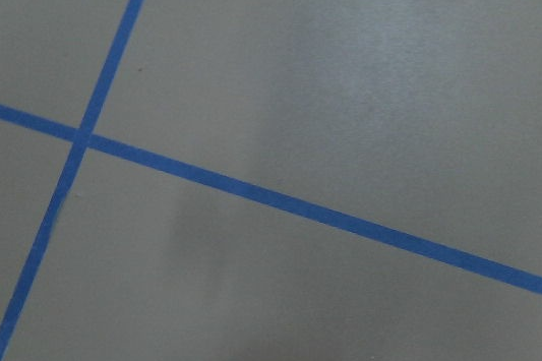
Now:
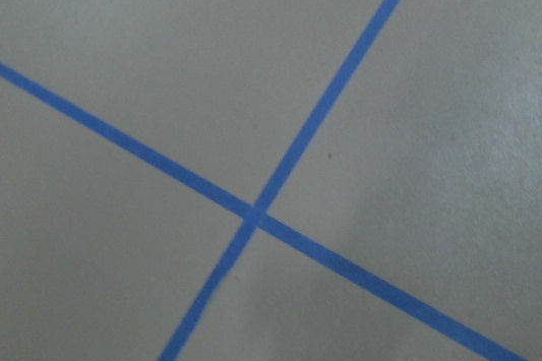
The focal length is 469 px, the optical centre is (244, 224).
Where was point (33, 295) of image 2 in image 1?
out of view
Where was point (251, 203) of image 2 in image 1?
[77, 127]
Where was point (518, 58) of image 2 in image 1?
out of view
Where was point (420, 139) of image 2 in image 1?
[216, 43]
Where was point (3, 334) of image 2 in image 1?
out of view
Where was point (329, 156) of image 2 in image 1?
[140, 70]
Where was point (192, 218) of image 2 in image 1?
[24, 150]
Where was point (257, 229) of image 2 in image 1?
[87, 149]
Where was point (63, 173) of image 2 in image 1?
out of view
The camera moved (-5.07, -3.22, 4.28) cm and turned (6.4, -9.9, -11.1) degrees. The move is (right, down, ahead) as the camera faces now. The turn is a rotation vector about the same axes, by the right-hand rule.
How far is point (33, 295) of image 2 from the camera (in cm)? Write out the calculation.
In image 1: out of view, so can't triangulate
Depth by eye: about 31.3 cm
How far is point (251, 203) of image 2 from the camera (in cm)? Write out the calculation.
In image 1: (77, 127)
Lens distortion: small
Without the rotation = (77, 127) rotated by (-6.4, 9.9, 11.1) degrees = (181, 162)
Parallax in x = 181 - 251 = -70 px
Pixels from centre = 181 - 244 = -63 px
Depth = (focal length * move right - pixels from centre * move ahead) / parallax = (469 * (-5.07) - (-63) * 4.28) / (-70) = (-2377.83 - (-269.64)) / (-70) = -2108.19 / (-70) = 30.1 cm
